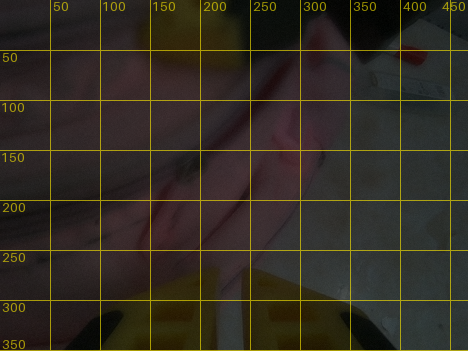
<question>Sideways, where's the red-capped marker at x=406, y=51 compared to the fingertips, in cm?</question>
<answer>23 right</answer>
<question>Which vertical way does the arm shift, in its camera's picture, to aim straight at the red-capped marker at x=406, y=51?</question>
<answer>up</answer>
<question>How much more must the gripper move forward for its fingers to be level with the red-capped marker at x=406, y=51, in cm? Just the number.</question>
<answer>34</answer>
